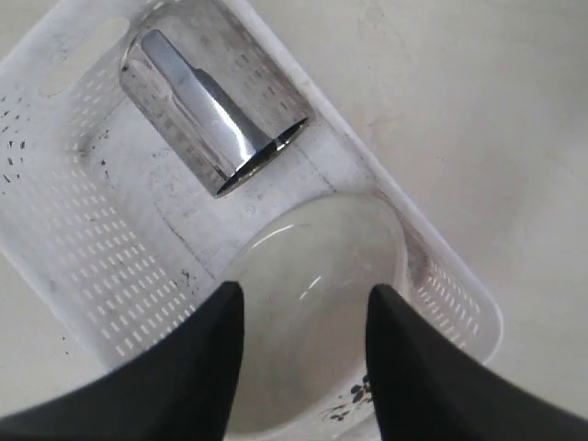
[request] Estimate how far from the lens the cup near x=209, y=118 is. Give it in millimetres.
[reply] 203mm
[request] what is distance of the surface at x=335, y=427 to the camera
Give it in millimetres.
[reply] 174mm
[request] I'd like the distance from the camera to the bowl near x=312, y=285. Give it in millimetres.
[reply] 249mm
